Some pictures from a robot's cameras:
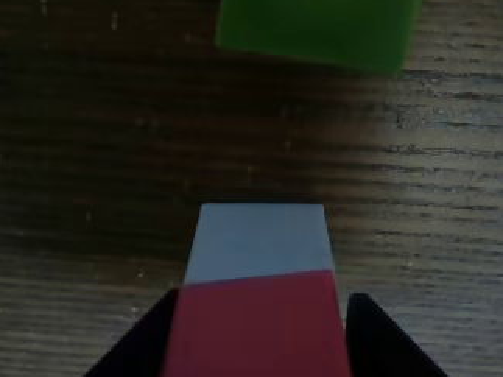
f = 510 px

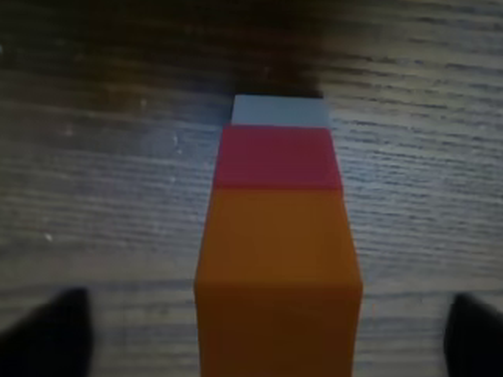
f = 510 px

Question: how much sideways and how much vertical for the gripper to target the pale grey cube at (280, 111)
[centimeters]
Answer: Right: 0.1 cm; up: 2.0 cm

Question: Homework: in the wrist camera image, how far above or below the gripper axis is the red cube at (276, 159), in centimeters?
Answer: Up: 2.2 cm

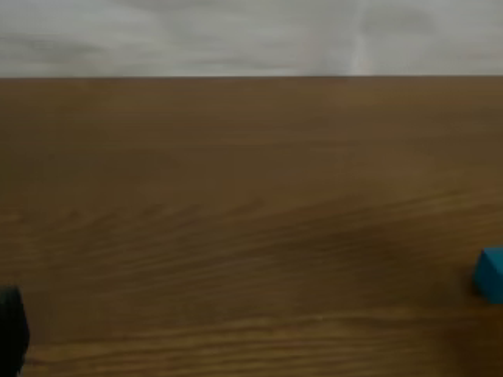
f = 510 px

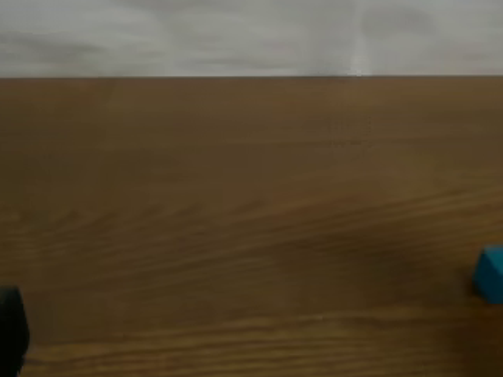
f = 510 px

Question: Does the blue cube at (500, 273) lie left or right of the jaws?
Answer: Right

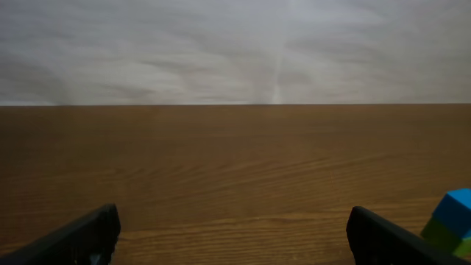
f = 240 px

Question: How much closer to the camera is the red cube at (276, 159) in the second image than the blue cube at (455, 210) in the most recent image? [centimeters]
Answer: 10.4 cm

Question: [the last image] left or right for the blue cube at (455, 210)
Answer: Right

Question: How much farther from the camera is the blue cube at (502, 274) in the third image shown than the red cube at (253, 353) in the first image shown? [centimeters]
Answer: 26.3 cm

